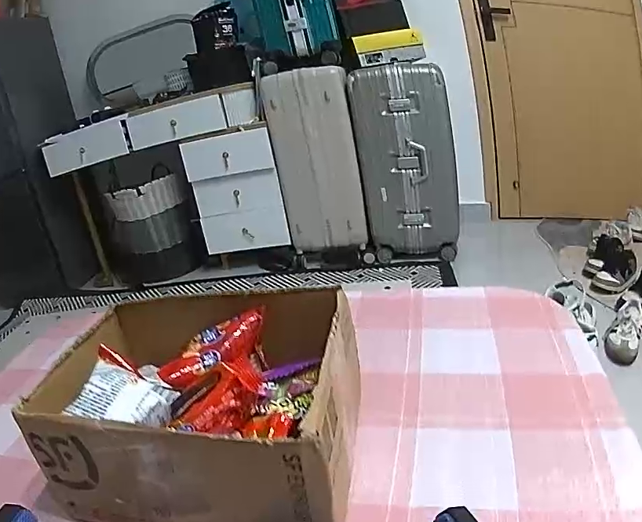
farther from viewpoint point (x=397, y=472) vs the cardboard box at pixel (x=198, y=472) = Point (x=397, y=472)
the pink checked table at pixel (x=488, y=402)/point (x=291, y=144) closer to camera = The pink checked table at pixel (x=488, y=402)
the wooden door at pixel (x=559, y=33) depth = 8 feet
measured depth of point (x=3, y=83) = 7 feet
